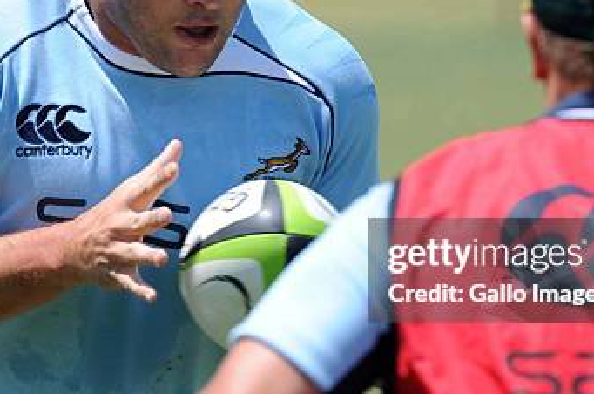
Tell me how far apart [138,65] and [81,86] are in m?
0.17

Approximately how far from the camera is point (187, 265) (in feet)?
27.7

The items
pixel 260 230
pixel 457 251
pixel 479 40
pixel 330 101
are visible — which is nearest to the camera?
pixel 457 251

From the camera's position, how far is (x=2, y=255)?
8.61 metres

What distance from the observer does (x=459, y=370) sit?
6244mm

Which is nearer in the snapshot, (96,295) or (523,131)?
(523,131)

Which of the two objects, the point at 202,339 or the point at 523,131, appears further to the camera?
the point at 202,339

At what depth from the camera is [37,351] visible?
9462 millimetres

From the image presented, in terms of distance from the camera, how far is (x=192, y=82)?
976 centimetres

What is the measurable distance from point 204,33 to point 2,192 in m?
0.61

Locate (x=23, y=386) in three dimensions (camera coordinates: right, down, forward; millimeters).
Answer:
(-648, 448, 9439)

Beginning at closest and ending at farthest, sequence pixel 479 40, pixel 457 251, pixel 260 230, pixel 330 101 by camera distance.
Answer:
pixel 457 251 → pixel 260 230 → pixel 330 101 → pixel 479 40

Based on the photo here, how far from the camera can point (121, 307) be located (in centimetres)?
948

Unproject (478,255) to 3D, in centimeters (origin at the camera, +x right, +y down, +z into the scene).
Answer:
(29, 9, 635)

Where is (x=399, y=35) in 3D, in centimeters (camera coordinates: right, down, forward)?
(139, -217, 5368)

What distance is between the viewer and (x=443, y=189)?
631 cm

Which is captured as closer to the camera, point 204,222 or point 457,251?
point 457,251

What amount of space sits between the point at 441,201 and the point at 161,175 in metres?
1.73

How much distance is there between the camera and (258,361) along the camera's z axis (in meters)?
6.17

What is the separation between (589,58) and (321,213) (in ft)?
7.81

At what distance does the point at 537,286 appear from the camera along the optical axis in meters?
6.40

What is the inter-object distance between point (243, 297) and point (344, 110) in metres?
1.73

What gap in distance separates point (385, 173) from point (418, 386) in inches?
964
